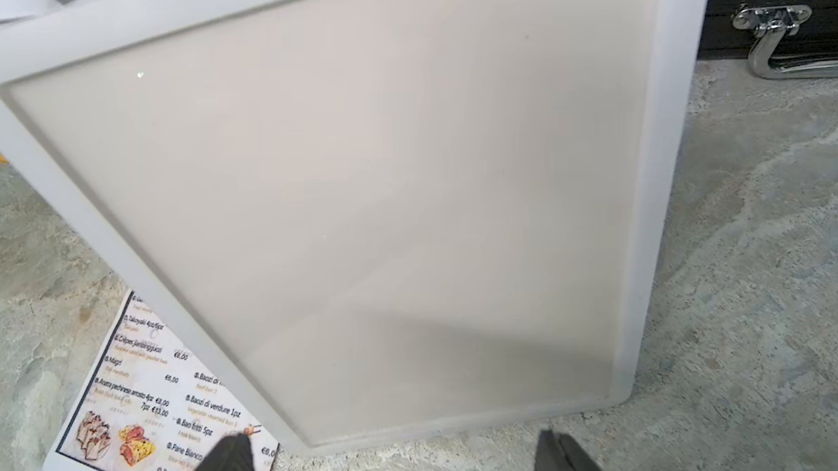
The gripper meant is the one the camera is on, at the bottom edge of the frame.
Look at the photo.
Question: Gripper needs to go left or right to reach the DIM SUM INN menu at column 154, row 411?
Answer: left

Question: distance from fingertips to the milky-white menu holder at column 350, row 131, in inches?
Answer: 2.7 in

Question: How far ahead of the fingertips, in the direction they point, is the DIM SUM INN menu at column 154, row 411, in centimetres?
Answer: 12.7 cm

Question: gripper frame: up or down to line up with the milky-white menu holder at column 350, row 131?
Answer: up

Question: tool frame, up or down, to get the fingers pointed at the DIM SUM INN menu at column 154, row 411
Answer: down

